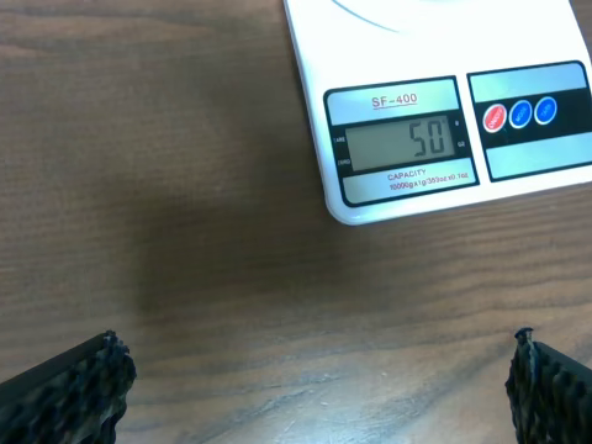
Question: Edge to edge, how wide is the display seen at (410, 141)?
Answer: 0.8 inches

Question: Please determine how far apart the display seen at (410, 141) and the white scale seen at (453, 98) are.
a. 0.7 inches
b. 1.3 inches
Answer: b. 1.3 inches

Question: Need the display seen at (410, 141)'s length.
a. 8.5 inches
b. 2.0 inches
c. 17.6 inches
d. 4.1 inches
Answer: b. 2.0 inches

